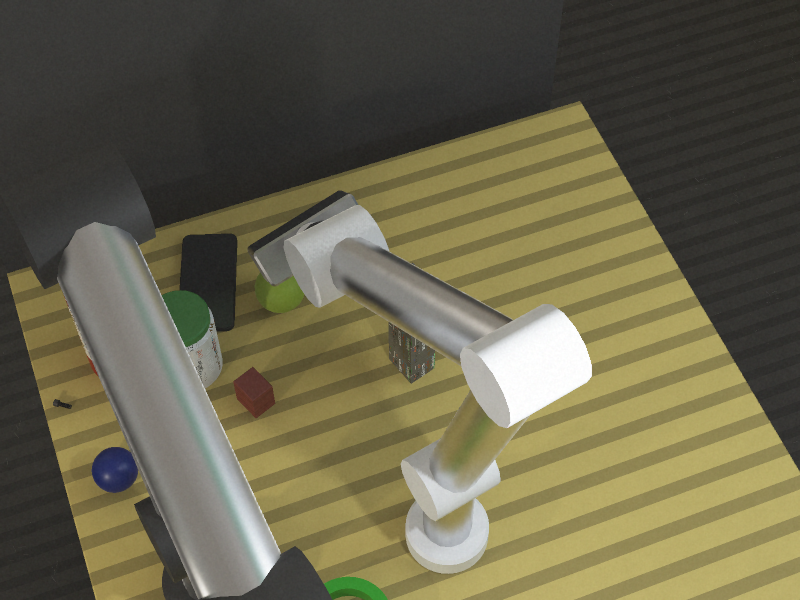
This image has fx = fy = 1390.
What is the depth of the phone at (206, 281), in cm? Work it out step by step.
Real size ≈ 7.5 cm
Endpoints: (180, 281), (235, 282)
Size in pixels = sqrt((235 - 180)^2 + (282 - 281)^2) = 55 px
Depth = focal length * real size / size in pixels = 1390 * 7.5 / 55 = 189.5 cm
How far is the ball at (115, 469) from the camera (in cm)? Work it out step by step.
Real size ≈ 5.5 cm
Endpoints: (115, 447), (115, 492)
Size in pixels = 492 - 447 = 45 px
Depth = focal length * real size / size in pixels = 1390 * 5.5 / 45 = 169.9 cm
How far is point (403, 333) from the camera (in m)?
1.734
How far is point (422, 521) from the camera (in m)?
1.674
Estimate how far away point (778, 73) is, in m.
2.956
